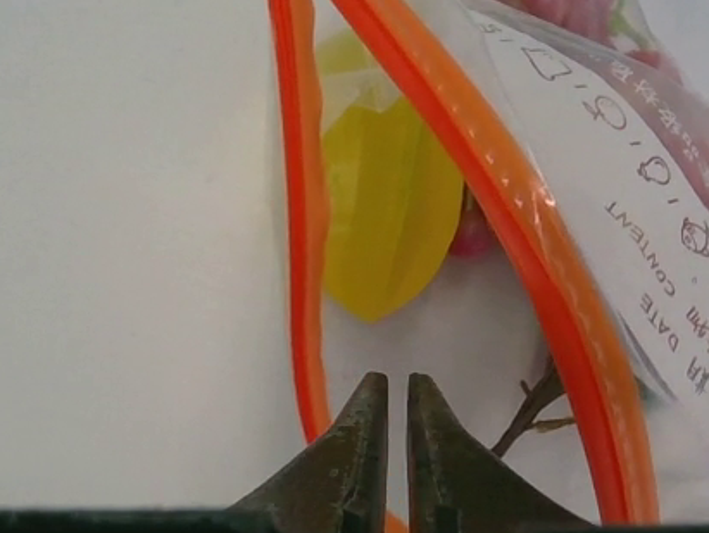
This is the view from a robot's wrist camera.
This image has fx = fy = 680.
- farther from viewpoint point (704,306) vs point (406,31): Point (704,306).
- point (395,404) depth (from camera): 119 mm.
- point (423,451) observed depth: 96 mm.
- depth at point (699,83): 363 mm.
